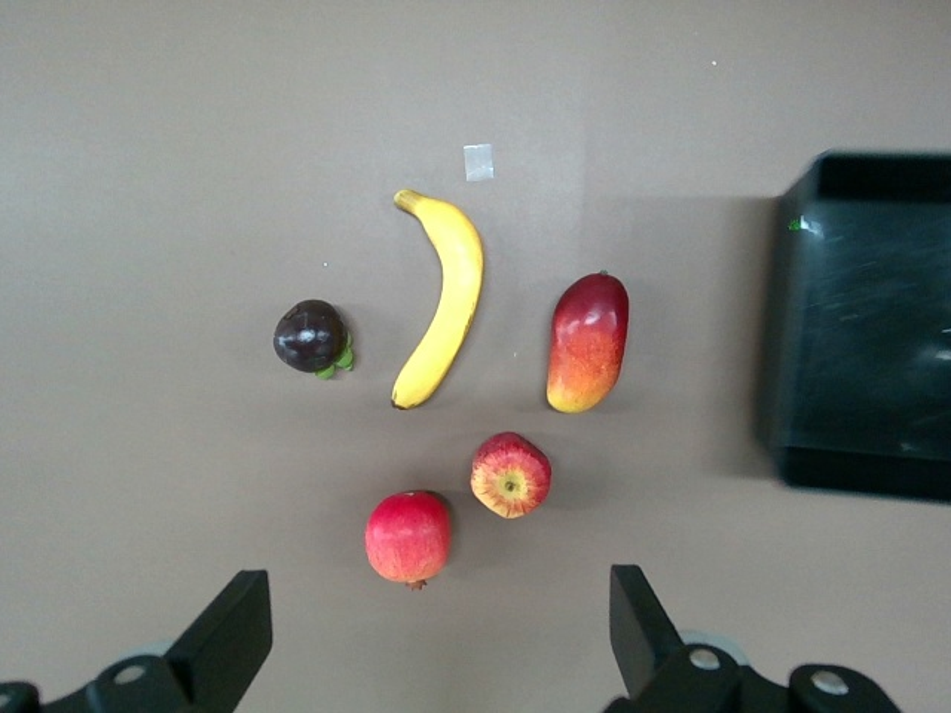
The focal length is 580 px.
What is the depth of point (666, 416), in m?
0.530
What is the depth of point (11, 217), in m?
0.518
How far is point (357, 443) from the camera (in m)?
0.542
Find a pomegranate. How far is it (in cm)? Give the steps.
Location: (407, 535)
Edges: (408, 492), (408, 585)
Apparent size = 585 - 492 = 93 px
Real size ≈ 8.1 cm
Depth = focal length * real size / apparent size = 580 * 8.1 / 93 = 50.5 cm
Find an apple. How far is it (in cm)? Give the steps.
Location: (510, 482)
Edges: (480, 446), (538, 504)
Apparent size = sqrt((538 - 480)^2 + (504 - 446)^2) = 82 px
Real size ≈ 6.9 cm
Depth = focal length * real size / apparent size = 580 * 6.9 / 82 = 48.8 cm
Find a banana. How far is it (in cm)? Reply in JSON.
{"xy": [453, 236], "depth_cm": 48.5}
